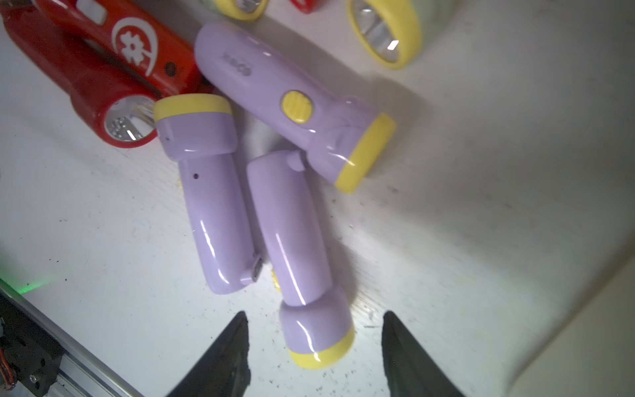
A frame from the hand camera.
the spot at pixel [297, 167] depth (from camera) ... 13.4 centimeters
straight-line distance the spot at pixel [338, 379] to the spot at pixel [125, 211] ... 22.9 centimeters
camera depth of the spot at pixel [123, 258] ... 21.1 centimeters
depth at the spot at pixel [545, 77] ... 12.2 centimeters
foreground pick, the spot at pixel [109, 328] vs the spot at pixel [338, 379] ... the spot at pixel [338, 379]
